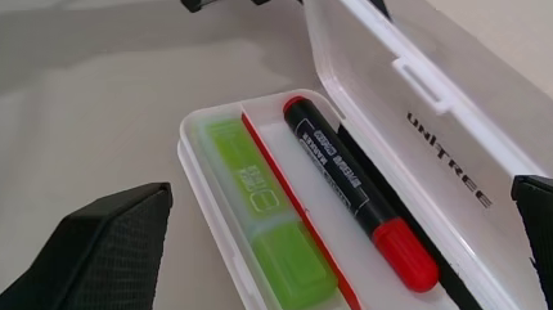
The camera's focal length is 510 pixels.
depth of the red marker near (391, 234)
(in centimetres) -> 23.3 centimetres
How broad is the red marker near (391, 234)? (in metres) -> 0.016 metres
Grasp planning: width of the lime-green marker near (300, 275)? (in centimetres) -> 2.4 centimetres
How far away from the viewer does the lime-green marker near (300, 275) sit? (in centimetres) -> 21.3 centimetres
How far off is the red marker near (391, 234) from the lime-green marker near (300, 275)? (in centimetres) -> 4.8 centimetres
